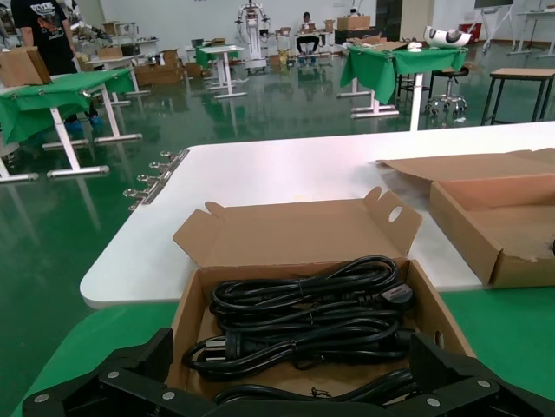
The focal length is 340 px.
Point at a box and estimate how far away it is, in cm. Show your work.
Pixel: (353, 22)
Opposite edges: (337, 23), (369, 22)
Size in the image = √((369 - 337)² + (23 - 22)²) = 32 px
Physical size ≈ 46.6 cm
Distance = focal length · physical size / size in the image = 340 · 46.6 / 32 = 495.1 cm
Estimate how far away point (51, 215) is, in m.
2.392
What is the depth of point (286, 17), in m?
6.158
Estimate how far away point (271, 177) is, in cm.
71.9
